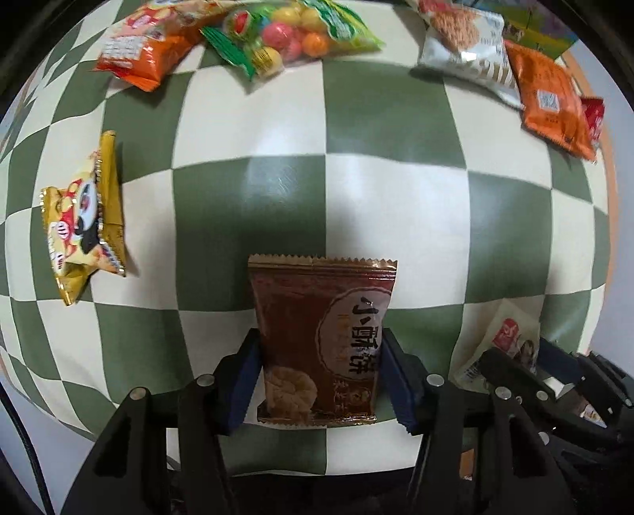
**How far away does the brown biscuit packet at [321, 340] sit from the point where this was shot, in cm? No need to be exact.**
10 centimeters

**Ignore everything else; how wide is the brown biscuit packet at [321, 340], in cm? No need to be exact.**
5 centimeters

